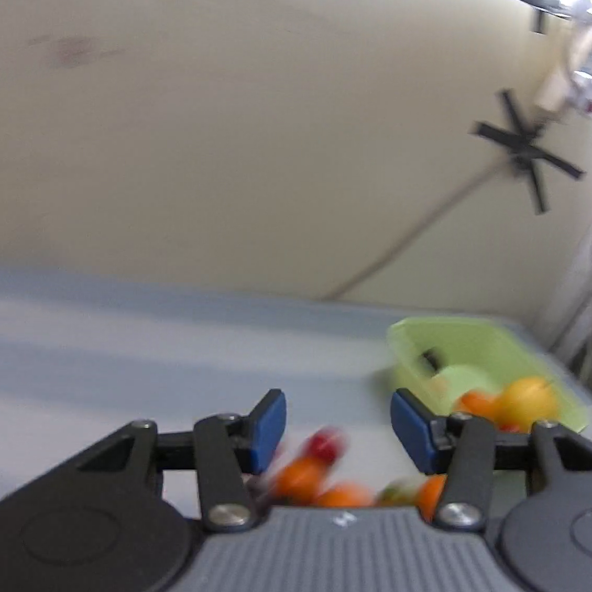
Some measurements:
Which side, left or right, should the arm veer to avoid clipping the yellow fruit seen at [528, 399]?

left

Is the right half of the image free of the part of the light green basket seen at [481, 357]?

no

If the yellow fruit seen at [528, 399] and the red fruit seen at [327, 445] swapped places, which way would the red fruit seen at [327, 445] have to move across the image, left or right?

right

